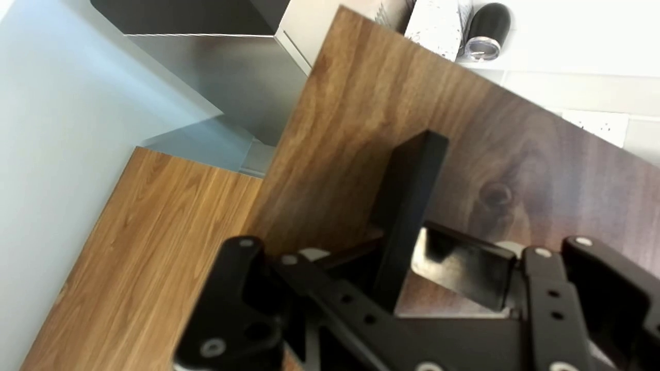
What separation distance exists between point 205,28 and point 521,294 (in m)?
0.594

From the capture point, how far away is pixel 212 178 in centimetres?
73.2

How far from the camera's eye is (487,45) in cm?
85.4

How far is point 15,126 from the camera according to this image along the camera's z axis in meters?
0.668

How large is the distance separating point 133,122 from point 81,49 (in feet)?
0.587

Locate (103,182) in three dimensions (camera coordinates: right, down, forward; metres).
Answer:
(-0.505, -0.010, 0.832)

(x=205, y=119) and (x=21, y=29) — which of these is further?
(x=205, y=119)

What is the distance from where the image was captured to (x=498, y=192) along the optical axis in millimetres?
167

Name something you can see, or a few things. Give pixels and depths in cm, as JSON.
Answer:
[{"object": "handle", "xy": [421, 165], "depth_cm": 12.4}, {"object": "door", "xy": [489, 149], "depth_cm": 16.6}]

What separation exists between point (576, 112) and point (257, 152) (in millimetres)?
870

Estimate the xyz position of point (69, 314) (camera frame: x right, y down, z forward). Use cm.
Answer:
(-52.0, 25.0, 74.7)

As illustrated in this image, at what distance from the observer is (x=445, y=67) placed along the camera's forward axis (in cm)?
16.2

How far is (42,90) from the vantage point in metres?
0.695

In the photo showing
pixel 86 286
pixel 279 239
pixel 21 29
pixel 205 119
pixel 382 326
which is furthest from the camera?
pixel 205 119

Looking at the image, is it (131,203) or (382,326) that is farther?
(131,203)

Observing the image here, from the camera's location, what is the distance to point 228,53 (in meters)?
0.622

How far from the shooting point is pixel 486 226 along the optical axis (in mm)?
166

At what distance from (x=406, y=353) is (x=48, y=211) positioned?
88.1cm
